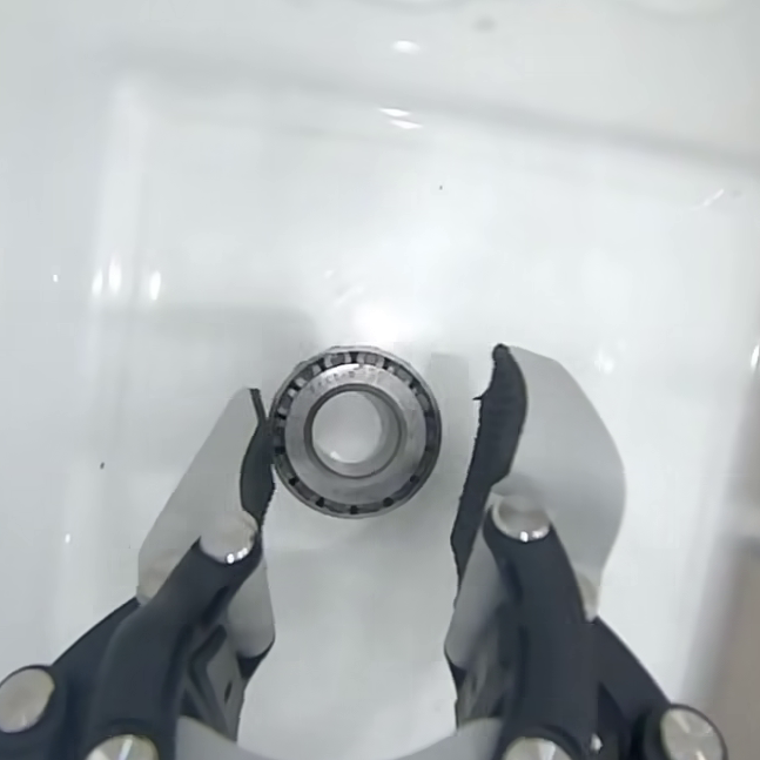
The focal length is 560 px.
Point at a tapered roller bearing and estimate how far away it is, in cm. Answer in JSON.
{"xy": [354, 437], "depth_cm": 13.3}
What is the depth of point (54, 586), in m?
0.137
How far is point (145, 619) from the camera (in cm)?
7.5
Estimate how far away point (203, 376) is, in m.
0.135
